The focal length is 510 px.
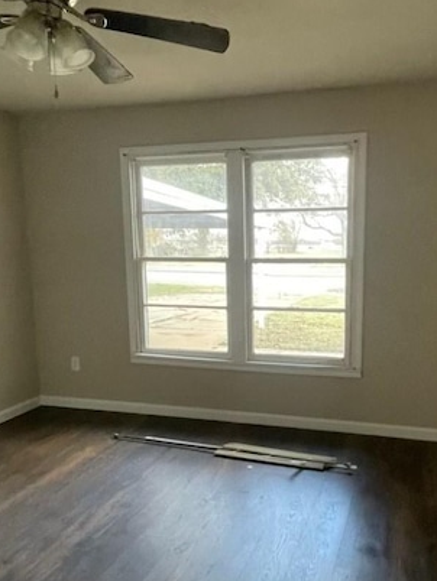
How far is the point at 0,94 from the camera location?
4020mm

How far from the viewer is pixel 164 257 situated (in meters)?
4.35

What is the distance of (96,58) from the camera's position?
2318 mm

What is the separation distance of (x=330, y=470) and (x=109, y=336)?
231cm

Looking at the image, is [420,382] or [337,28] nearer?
[337,28]

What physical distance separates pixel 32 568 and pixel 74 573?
0.21 meters

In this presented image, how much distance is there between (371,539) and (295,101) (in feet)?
9.74

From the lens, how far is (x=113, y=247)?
14.6 feet

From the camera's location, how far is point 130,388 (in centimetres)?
453

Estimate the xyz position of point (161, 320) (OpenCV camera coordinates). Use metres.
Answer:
(-0.46, 0.28, 4.47)

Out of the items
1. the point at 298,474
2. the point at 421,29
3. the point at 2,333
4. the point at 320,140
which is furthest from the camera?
the point at 2,333

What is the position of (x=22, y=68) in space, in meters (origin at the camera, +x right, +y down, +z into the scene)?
(-1.16, -1.33, 3.37)

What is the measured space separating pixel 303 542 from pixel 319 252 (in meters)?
2.14

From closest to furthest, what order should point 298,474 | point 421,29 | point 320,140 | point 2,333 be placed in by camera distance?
point 421,29 < point 298,474 < point 320,140 < point 2,333

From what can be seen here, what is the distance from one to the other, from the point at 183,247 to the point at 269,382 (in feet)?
4.32

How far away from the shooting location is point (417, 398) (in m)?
3.57

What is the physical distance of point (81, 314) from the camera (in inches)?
183

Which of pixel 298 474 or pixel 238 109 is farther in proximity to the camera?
pixel 238 109

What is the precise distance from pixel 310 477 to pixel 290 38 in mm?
2550

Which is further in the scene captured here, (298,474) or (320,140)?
(320,140)

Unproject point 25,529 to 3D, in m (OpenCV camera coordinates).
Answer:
(-0.98, 1.26, 2.71)

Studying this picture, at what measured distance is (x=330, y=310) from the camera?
12.6 feet

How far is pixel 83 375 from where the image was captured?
15.5 feet
